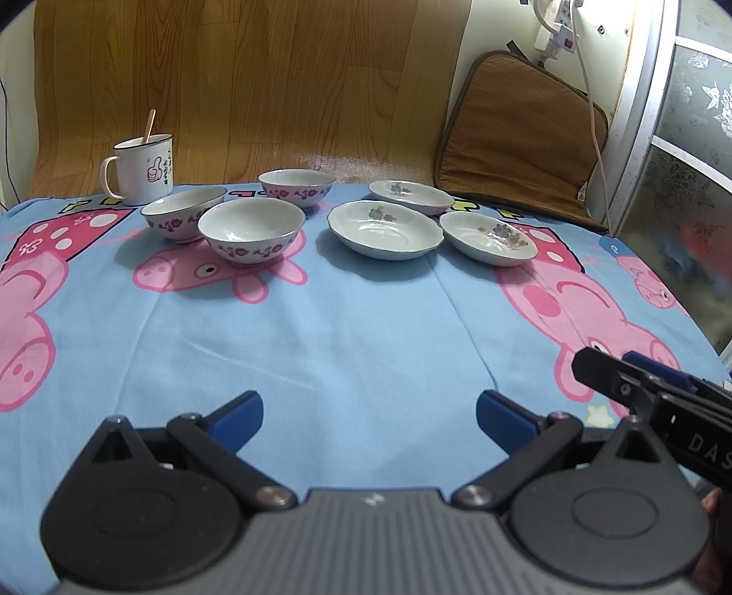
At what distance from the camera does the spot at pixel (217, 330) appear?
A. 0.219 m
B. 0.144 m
A
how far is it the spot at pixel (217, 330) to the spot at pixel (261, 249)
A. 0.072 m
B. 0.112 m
A
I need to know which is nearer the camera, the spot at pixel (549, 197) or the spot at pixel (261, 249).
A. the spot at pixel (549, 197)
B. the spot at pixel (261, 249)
B
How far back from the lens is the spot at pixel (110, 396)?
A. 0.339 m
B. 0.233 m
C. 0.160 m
C
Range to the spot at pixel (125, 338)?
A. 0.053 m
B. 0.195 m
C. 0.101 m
B
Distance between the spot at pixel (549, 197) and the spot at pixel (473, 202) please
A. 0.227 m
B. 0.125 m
A
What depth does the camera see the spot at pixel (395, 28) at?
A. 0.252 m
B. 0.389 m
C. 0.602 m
B
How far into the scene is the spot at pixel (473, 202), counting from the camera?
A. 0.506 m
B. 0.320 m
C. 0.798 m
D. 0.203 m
A
